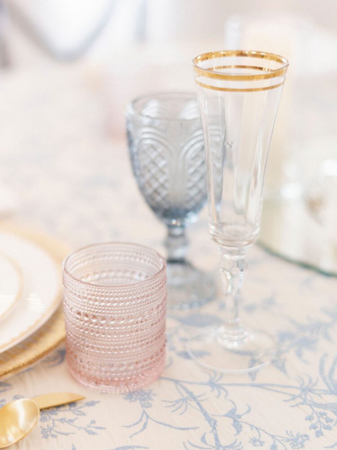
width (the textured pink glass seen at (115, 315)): 7.0 cm
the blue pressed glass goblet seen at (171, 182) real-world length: 18.4 cm
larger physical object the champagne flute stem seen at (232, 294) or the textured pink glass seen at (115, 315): The textured pink glass
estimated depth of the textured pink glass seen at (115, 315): 60.0 cm
